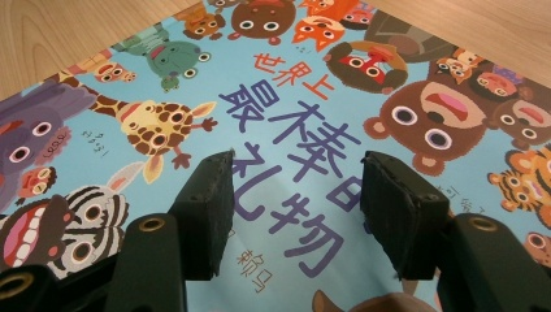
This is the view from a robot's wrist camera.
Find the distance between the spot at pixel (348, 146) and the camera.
Around 12.6 cm.

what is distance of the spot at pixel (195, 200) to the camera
About 6.8 cm.

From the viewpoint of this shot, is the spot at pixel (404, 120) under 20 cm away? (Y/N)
Y.

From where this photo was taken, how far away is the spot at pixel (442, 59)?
Estimated at 15.3 cm.

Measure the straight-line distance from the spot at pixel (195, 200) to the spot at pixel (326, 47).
Roughly 13.0 cm in a straight line.

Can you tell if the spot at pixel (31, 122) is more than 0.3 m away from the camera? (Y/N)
N.

